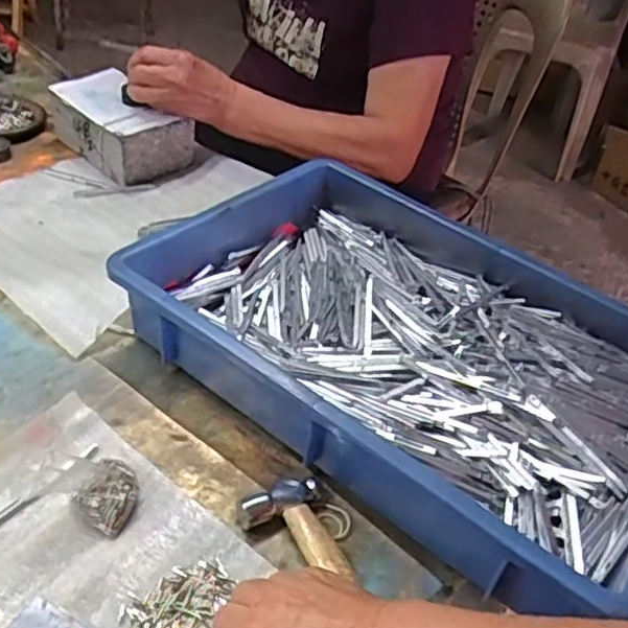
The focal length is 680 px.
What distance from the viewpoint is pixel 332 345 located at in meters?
0.550

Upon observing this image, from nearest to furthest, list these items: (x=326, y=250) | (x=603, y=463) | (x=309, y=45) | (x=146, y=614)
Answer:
(x=146, y=614), (x=603, y=463), (x=326, y=250), (x=309, y=45)

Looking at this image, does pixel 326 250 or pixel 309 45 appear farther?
pixel 309 45

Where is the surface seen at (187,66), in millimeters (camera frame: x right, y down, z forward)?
(-132, -258, 718)

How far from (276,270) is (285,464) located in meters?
0.205

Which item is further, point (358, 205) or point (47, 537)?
point (358, 205)

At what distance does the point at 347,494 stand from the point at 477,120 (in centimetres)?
209.3

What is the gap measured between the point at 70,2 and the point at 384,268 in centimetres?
201.7

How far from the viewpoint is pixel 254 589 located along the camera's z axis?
0.380m

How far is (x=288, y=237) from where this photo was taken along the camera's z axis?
67.8 centimetres

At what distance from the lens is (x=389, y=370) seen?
0.523 m

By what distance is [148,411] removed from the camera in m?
0.517

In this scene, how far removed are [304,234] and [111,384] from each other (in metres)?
0.257

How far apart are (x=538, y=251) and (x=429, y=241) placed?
3.642 ft

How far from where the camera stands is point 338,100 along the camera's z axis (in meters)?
0.864

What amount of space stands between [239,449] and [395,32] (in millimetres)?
525

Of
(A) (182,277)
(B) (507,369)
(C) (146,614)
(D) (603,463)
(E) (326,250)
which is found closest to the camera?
(C) (146,614)

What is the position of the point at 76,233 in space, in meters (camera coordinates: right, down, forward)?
(-0.234, -0.079, 0.670)

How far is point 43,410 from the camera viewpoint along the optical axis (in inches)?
19.79

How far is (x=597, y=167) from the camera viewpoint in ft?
6.054

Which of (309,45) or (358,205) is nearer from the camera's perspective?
(358,205)

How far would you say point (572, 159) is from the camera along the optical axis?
1.918 meters

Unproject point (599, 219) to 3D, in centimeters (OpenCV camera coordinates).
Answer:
(74.4, -24.4, 180.2)
